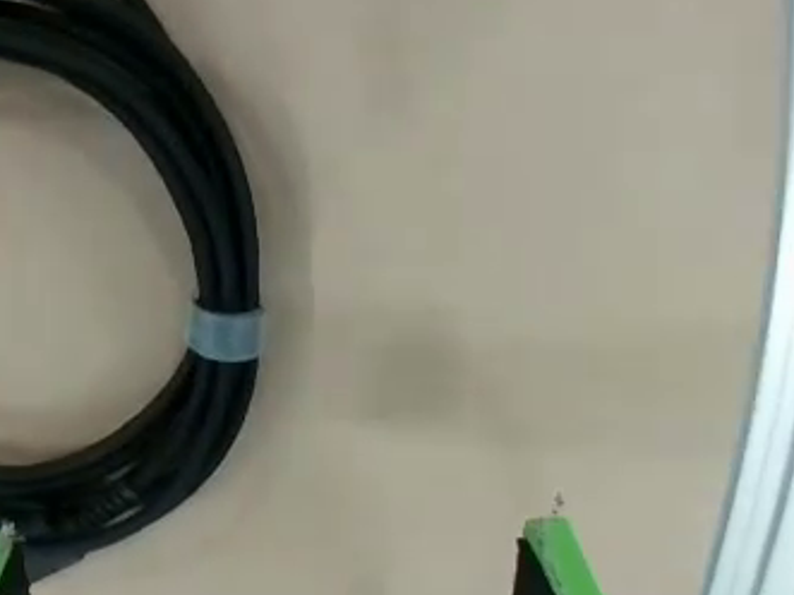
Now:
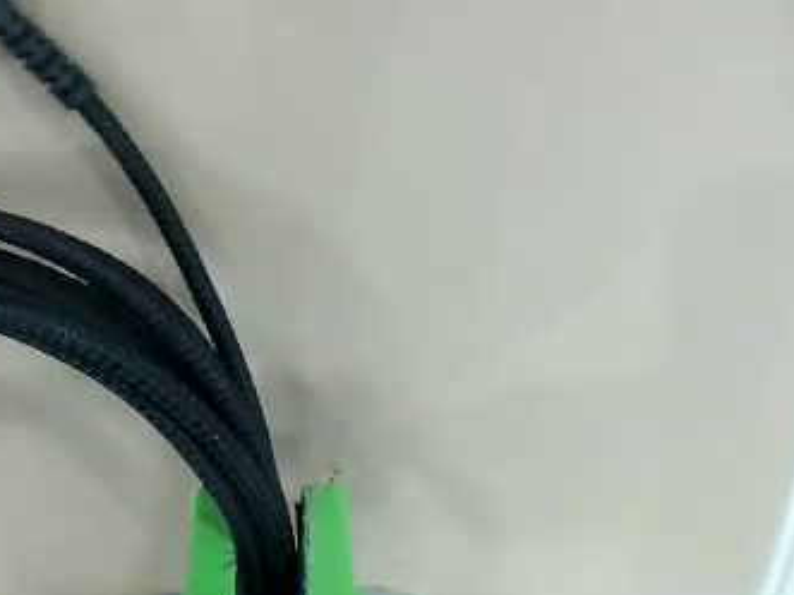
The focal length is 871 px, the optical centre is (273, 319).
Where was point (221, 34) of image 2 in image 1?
out of view
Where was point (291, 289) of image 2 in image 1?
[255, 114]
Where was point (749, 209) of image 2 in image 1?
[663, 59]
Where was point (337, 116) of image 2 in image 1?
out of view
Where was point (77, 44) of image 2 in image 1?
out of view
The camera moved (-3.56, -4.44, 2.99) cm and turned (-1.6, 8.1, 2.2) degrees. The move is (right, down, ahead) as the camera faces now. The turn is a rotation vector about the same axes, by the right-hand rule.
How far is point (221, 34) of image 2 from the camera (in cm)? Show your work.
Same point in image 1: out of view, so can't triangulate
Depth by eye ≈ 14.2 cm
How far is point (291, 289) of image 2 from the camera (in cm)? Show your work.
Same point in image 1: (255, 114)
Lens distortion: small
Corrected for the turn = (255, 114) rotated by (1.6, -8.1, -2.2) degrees = (122, 88)
Disparity in y = 88 - 289 = -201 px
Pixels from centre = 88 - 319 = -231 px
Depth = (focal length · move down - pixels from centre · move ahead) / disparity = (871 · (-4.44) - (-231) · 2.99) / (-201) = (-3867.24 - (-690.69)) / (-201) = -3176.55 / (-201) = 15.8 cm
